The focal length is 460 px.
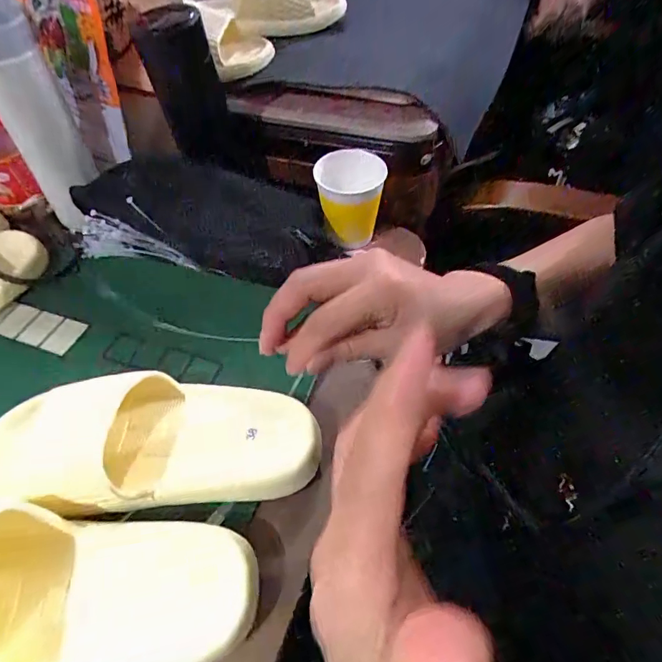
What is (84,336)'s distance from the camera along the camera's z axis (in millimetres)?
437

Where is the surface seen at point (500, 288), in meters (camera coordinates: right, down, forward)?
(0.119, -0.030, 0.326)

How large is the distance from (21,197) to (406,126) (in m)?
0.434

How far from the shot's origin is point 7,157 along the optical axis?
48.3 cm

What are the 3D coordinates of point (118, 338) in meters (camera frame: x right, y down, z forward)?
(-0.200, 0.007, 0.435)

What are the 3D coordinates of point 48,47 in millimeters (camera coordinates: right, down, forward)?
(-297, -299, 486)

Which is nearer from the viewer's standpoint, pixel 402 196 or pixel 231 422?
pixel 231 422

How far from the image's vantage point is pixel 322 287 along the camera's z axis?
0.277m

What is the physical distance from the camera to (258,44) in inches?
21.70

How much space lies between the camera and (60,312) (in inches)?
18.25

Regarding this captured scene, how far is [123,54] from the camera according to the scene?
429 millimetres

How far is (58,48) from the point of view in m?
0.480

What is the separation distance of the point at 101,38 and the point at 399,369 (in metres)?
0.457

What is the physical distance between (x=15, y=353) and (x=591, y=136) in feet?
2.754

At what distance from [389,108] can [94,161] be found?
1.063 ft

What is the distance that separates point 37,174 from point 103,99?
0.359ft

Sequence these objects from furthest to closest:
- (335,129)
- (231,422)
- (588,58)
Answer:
(588,58) → (335,129) → (231,422)

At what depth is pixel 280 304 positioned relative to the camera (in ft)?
0.928

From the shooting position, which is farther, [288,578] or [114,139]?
[114,139]

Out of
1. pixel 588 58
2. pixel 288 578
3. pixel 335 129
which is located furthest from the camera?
pixel 588 58

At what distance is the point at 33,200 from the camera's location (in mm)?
526

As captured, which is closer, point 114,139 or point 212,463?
point 212,463

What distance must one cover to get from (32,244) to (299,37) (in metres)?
0.408
